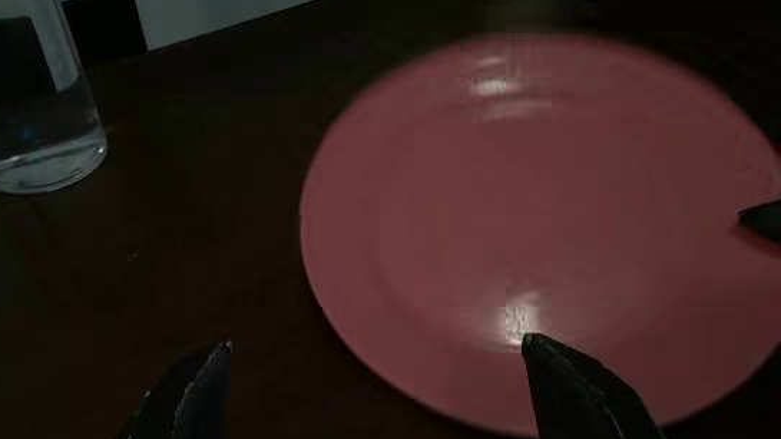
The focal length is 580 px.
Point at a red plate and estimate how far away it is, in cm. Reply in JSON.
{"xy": [549, 184], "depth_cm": 28.0}
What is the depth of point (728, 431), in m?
0.202
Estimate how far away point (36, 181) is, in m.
0.318
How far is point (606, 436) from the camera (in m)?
0.078
